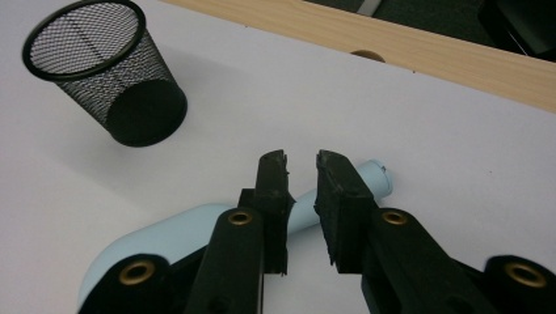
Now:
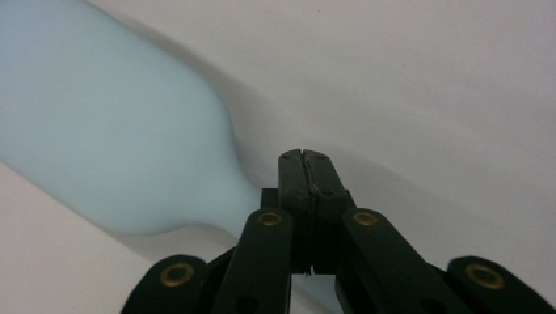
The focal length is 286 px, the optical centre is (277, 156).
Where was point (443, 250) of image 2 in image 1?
out of view
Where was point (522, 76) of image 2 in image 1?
[442, 207]
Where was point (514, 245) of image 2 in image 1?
out of view
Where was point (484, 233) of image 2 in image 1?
out of view
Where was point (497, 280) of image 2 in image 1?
on the gripper
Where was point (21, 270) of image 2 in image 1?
out of view
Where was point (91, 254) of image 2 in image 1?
out of view
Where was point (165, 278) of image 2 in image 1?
on the gripper
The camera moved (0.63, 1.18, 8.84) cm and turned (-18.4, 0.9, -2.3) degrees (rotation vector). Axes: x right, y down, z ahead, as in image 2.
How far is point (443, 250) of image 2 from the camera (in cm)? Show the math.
Match in image 1: out of view, so can't triangulate
Depth ≈ 12.6 cm
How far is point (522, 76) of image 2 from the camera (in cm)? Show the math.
Match in image 1: (442, 207)
Lens distortion: small
Corrected for the turn = (442, 207) rotated by (18.4, -0.9, 2.3) degrees = (434, 121)
Shift in x = 434 - 522 = -88 px
Pixels from centre = 434 - 277 = 157 px
Depth = (focal length * move right - pixels from centre * move ahead) / shift = (286 * 0.63 - 157 * 8.84) / (-88) = (180.18 - 1387.88) / (-88) = -1207.7 / (-88) = 13.7 cm
